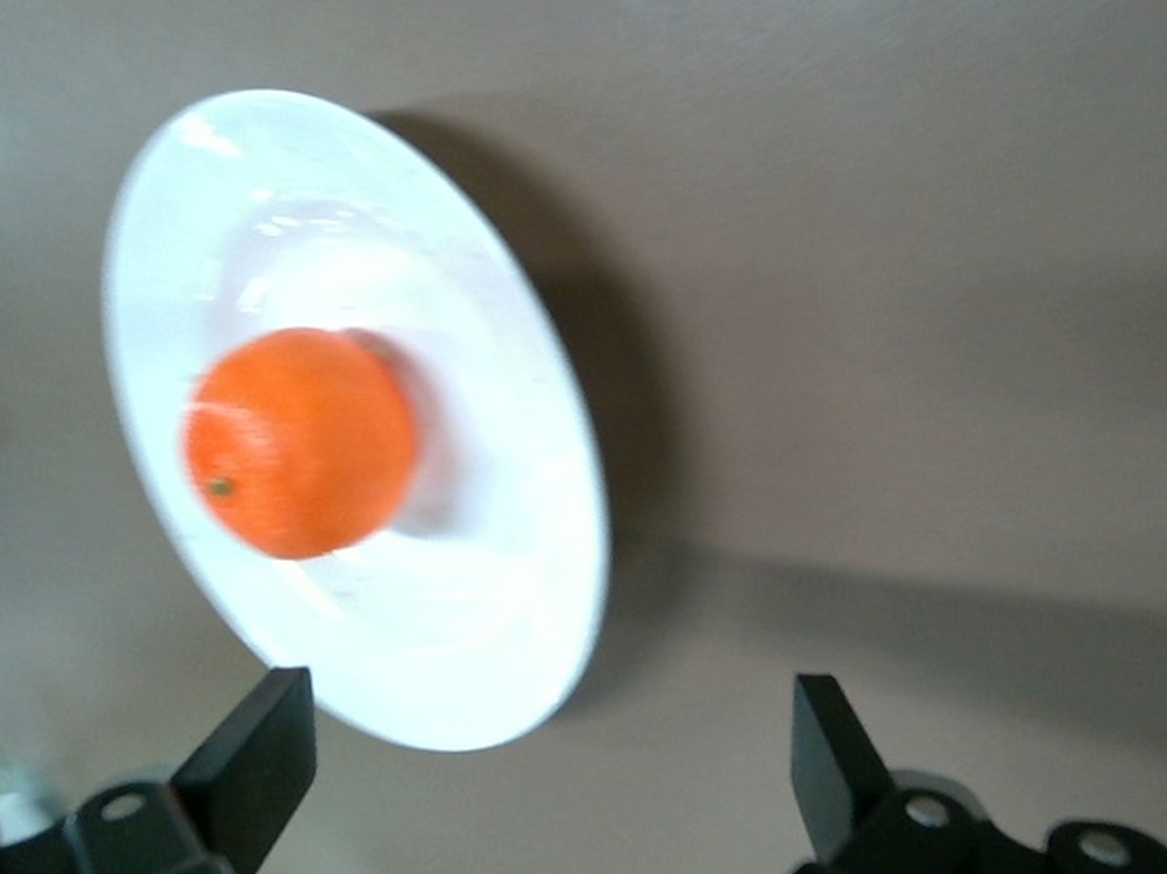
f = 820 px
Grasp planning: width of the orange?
69 mm
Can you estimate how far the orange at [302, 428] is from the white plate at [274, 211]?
78 mm
